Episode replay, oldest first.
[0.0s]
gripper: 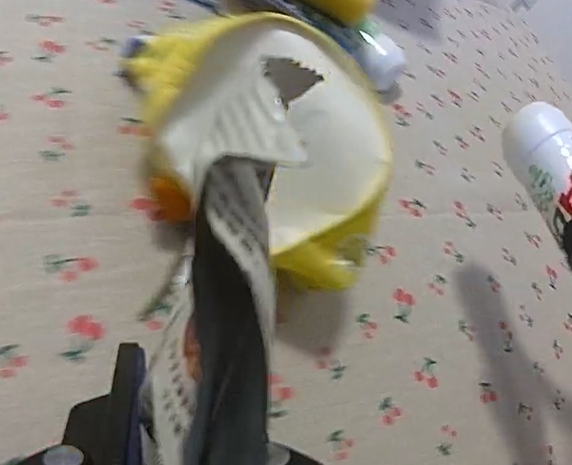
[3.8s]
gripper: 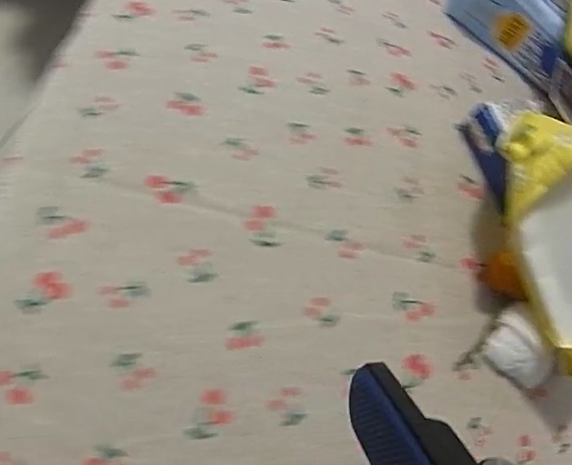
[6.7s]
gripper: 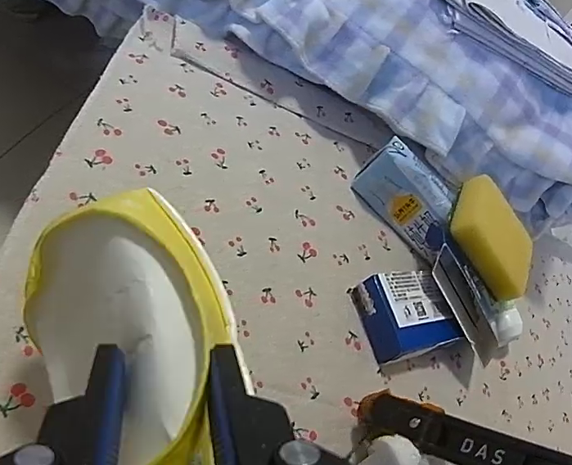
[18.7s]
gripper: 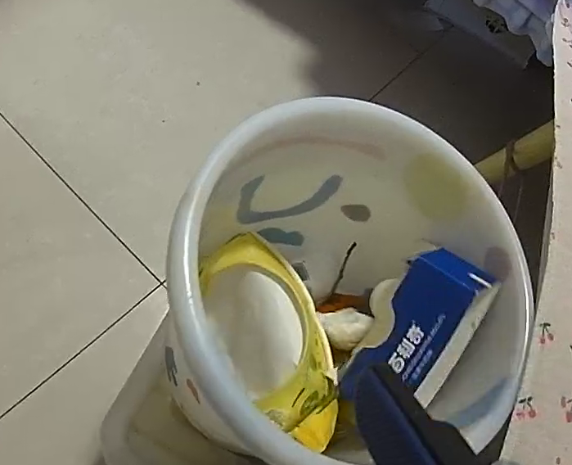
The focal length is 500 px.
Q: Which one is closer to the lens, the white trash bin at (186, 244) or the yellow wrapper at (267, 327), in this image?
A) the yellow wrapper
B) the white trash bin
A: B
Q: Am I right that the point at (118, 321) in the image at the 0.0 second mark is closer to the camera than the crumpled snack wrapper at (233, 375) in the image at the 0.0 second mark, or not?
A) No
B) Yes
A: A
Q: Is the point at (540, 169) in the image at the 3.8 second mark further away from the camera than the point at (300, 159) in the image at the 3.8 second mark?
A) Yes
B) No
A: B
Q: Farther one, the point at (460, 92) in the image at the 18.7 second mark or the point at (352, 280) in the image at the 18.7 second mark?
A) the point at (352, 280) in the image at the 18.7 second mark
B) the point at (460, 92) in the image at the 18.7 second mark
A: B
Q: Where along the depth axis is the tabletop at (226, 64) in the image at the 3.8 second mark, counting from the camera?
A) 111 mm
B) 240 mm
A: B
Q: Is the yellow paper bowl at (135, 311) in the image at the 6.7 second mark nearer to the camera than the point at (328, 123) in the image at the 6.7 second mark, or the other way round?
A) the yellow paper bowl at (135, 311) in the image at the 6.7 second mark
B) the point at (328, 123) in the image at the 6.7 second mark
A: A
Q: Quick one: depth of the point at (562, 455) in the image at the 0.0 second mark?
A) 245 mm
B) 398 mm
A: A
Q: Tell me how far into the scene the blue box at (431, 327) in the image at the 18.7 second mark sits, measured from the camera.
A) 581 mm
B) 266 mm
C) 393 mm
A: B
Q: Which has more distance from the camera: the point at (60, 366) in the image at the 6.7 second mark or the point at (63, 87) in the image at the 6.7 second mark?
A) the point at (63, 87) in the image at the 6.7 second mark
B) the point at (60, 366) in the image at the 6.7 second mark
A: A
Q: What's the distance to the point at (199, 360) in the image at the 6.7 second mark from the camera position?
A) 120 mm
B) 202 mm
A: A
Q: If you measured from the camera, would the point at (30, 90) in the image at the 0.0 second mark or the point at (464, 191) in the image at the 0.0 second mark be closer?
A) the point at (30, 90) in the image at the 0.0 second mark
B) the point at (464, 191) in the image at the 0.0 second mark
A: A
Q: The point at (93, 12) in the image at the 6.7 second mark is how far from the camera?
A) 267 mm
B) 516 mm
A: B
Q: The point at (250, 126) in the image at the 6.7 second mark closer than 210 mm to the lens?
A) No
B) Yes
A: A
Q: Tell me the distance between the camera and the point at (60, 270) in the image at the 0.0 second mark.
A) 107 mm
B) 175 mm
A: B
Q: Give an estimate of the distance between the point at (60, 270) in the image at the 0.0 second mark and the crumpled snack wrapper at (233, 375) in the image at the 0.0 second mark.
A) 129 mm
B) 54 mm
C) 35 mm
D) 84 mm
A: A
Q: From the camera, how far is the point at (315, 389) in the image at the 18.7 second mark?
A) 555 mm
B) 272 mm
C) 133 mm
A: B
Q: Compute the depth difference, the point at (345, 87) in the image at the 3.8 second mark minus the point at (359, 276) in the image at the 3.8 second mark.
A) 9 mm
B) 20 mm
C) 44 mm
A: C
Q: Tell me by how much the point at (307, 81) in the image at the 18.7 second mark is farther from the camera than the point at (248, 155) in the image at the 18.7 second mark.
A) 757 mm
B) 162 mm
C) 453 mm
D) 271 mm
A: C
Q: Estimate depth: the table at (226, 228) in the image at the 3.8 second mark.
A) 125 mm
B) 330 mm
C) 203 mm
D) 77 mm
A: C
